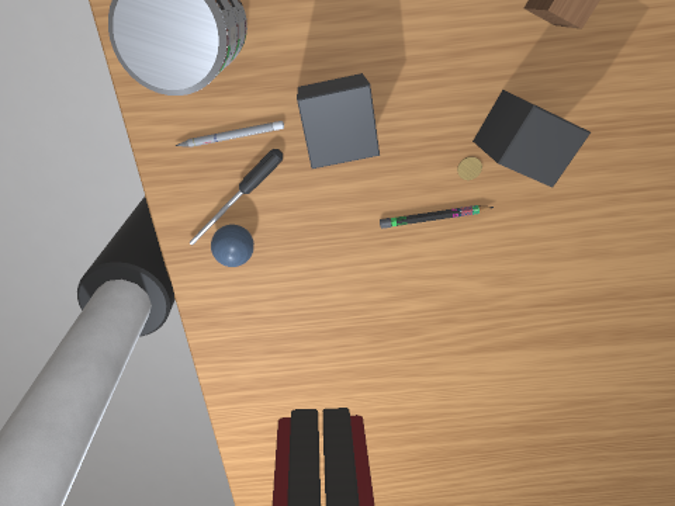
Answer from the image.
> What's the 3D distance the screwdriver at (248,184) to the coin at (470,167)? In millimeters, please.
201 mm
> Does the block at (338,120) or the coin at (470,167) sit farther from the camera?
the coin
> Which one is more in the foreground, the screwdriver at (248,184) or the can at (176,41)?
the can
> So how far away from us is the pen at (232,134) in this picture? In millimeters, please.
406 mm
